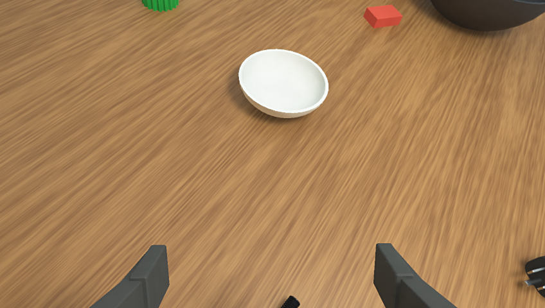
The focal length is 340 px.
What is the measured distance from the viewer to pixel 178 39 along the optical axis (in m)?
0.403

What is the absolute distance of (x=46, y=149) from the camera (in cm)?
29.4

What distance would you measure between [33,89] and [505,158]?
0.491 m

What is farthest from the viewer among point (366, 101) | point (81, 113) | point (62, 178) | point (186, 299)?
point (366, 101)

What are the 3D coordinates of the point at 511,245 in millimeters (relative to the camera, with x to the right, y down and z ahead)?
(217, 84, 310)

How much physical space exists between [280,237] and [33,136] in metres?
0.232

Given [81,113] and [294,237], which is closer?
[294,237]

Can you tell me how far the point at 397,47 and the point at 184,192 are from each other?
348 mm

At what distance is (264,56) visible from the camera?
37.6 centimetres

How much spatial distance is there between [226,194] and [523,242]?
0.274 metres

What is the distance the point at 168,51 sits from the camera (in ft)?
1.277

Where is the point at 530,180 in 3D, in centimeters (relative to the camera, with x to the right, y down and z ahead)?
(27.3, 2.8, 36.1)

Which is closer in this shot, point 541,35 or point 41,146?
point 41,146

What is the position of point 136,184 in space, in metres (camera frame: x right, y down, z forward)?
(-0.115, 0.025, 0.288)

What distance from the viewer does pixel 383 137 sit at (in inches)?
14.33

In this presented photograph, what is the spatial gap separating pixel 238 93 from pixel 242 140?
6.3 centimetres

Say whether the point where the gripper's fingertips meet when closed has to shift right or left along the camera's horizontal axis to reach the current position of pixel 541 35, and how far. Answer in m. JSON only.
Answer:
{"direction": "right", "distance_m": 0.432}

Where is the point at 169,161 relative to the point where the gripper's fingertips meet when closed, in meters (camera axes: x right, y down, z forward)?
(-0.092, -0.035, 0.174)

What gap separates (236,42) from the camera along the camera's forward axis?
1.369 ft

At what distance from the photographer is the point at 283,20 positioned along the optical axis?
46.0 cm

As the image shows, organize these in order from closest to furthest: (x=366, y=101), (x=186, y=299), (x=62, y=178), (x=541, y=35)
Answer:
1. (x=186, y=299)
2. (x=62, y=178)
3. (x=366, y=101)
4. (x=541, y=35)

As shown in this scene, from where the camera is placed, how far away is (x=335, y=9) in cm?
49.6

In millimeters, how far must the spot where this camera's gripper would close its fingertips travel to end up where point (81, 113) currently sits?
273

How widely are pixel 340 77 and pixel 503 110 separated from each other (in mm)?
208

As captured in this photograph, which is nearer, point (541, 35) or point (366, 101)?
point (366, 101)

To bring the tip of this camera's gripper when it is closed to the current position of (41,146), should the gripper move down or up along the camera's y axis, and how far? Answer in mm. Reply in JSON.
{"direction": "up", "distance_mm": 49}

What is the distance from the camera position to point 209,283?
25.1cm
